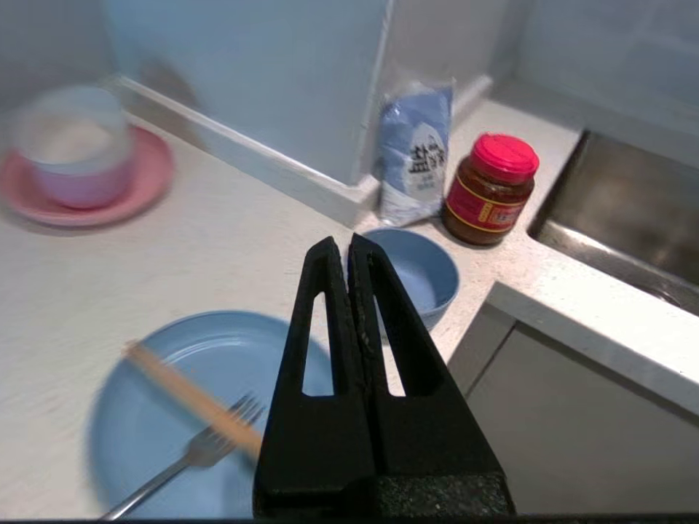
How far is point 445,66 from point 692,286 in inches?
25.57

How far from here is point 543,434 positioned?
0.679 m

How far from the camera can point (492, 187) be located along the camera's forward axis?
511 millimetres

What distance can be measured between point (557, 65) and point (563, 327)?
582 mm

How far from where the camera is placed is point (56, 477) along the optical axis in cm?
31.4

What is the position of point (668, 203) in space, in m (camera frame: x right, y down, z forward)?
(0.540, -0.100, 0.846)

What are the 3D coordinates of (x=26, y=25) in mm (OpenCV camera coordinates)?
(-399, -293, 541)

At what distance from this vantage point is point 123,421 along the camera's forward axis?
1.114 ft

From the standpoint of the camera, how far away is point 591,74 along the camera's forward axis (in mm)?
878

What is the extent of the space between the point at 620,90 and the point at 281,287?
29.56 inches

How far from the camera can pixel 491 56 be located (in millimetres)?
774

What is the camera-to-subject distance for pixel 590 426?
0.626m

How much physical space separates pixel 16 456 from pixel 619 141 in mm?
936

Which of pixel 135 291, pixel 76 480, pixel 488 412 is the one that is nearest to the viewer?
pixel 76 480

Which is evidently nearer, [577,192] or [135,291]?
[135,291]

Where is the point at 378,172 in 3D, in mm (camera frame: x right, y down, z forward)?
(31, -104, 555)

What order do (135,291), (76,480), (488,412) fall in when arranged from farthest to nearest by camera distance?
(488,412) → (135,291) → (76,480)

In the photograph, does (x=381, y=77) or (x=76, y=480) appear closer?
(x=76, y=480)

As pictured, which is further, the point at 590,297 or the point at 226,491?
the point at 590,297

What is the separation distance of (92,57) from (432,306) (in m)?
0.588

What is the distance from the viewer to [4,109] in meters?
0.568

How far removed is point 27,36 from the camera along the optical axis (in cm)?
54.9

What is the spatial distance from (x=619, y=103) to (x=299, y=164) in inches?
25.57
